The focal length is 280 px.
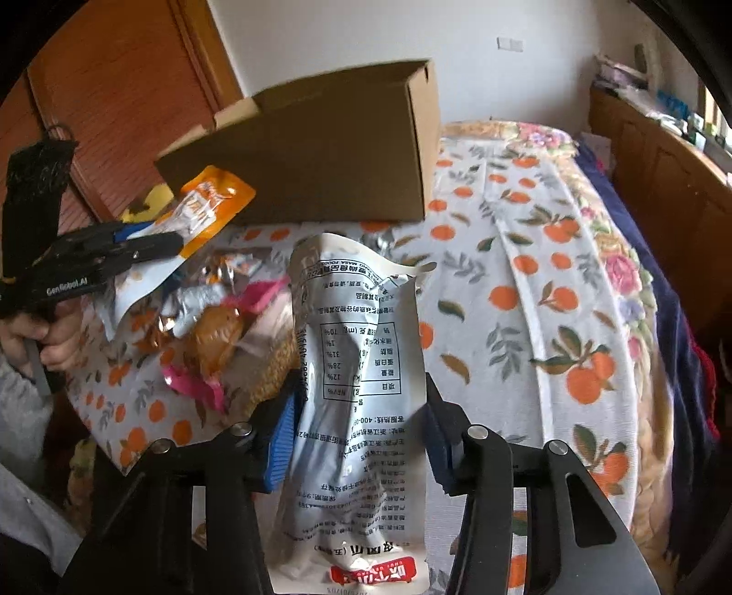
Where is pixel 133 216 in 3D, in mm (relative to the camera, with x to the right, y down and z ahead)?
(-620, -240, 569)

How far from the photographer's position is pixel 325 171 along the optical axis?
0.705 ft

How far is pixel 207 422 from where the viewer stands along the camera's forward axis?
0.162 m

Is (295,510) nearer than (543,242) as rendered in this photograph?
Yes

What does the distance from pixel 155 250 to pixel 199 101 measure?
3.767 ft

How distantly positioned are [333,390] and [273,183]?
21.1 cm

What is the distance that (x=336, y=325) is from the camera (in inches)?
4.22

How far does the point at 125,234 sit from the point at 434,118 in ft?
1.102

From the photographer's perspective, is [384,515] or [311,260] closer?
[384,515]

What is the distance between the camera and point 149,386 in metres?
0.190

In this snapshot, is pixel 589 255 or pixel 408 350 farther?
pixel 589 255

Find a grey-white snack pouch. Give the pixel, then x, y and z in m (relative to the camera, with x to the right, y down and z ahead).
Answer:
[357,389], at (0.000, 0.031, 0.096)

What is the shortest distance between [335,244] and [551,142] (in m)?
1.193

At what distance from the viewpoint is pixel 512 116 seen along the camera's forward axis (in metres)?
1.389

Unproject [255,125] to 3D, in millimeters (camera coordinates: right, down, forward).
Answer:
(-84, -144, 186)

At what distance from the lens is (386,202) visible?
22.7 centimetres

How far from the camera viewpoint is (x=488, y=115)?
4.748ft

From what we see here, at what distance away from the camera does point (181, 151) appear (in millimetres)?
218
